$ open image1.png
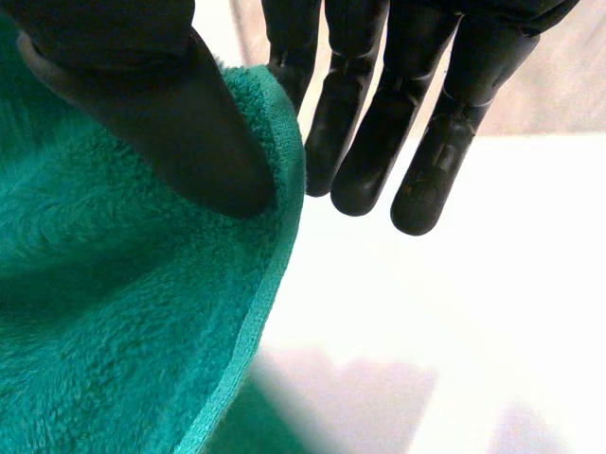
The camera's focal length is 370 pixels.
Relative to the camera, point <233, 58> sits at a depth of 88.6 cm.
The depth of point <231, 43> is 87.4 cm.
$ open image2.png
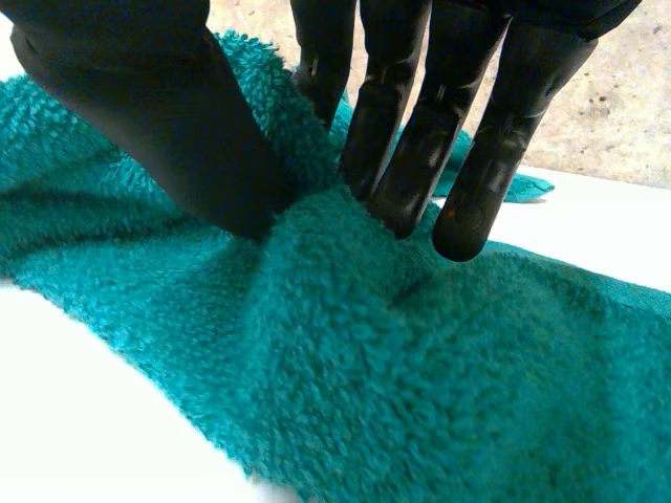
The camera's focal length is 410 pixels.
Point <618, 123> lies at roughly 40.8 cm from the camera.
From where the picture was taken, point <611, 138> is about 41.4 cm away.
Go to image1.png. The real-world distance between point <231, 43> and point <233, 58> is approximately 3.1 cm.
